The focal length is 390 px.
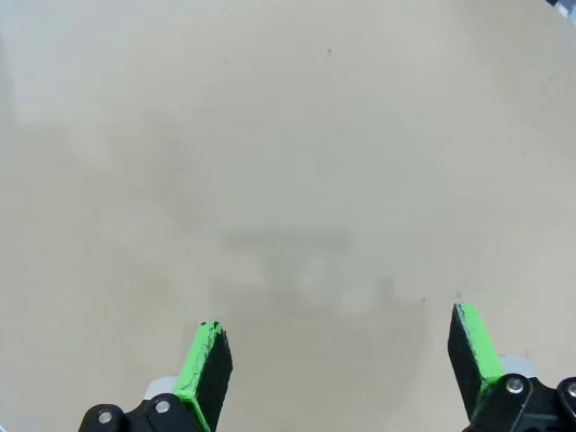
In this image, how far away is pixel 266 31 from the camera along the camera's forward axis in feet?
0.98

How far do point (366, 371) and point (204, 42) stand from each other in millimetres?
279

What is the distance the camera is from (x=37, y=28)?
0.31 m

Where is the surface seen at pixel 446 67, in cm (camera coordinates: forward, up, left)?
(28.5, 12.1, -12.7)

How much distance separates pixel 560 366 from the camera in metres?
0.24

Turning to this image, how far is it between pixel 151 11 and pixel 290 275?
0.26m

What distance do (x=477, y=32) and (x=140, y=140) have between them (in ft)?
0.97

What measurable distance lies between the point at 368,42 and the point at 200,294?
0.23 m

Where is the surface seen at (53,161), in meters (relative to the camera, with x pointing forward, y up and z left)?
(0.280, 0.047, 0.191)

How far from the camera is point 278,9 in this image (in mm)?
303

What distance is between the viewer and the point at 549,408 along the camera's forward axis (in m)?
0.08

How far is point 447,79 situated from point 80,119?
29.8 cm

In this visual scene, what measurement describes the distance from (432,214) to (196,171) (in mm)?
169

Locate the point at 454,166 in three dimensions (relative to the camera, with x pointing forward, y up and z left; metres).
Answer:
(0.269, 0.037, -0.122)

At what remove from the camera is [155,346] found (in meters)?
0.25

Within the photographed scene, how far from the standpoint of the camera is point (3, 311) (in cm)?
25.3

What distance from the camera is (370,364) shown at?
243 mm

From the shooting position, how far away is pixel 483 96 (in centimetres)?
28.0
